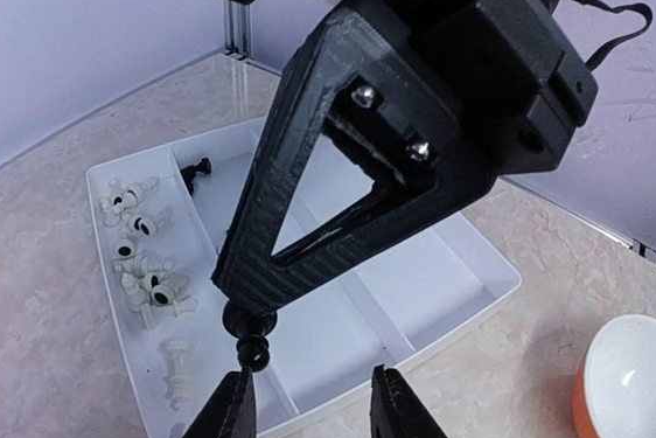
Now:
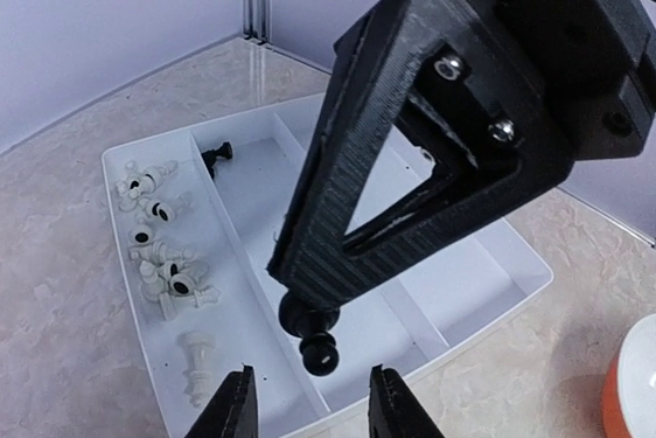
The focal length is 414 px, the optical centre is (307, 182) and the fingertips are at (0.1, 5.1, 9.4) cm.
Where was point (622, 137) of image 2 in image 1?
[536, 152]
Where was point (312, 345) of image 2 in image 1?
[246, 344]
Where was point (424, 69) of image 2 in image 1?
[340, 100]
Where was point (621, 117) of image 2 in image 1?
[533, 134]
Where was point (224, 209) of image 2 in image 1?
[201, 223]
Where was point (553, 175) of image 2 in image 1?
[475, 190]
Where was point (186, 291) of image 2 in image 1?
[165, 301]
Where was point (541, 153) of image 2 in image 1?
[458, 170]
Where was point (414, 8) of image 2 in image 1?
[328, 46]
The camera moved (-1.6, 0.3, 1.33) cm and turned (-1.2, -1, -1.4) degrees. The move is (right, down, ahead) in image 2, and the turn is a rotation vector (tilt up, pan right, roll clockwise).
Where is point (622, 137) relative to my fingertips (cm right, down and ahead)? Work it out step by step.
Same point in image 1: (536, 152)
Lens distortion: too large to triangulate
Depth ≈ 7.8 cm
Right of the camera ≈ 7.5 cm
Down from the camera ≈ -1.1 cm
Offset = (right, down, depth) - fingertips = (7.5, -1.1, 7.8) - (0.1, 5.1, 9.4) = (7.4, -6.2, -1.6) cm
Between the fingers? no
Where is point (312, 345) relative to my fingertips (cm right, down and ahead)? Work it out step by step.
Same point in image 1: (246, 344)
Lens distortion: small
Without the rotation = (246, 344) rotated by (1.2, 1, 1.4) degrees = (250, 332)
Parallax in x = 250 - 312 = -62 px
Pixels from centre = 250 - 307 = -57 px
Depth = (focal length · move right - pixels from centre · move ahead) / parallax = (414 · (-1.6) - (-57) · 1.33) / (-62) = (-662.4 - (-75.81)) / (-62) = -586.59 / (-62) = 9.5 cm
Right of the camera ≈ 0.1 cm
Down from the camera ≈ 3.9 cm
Offset = (right, down, depth) - fingertips = (0.1, 3.9, 9.5) - (0.1, 5.1, 9.4) = (0.0, -1.2, 0.1) cm
Between the fingers? maybe
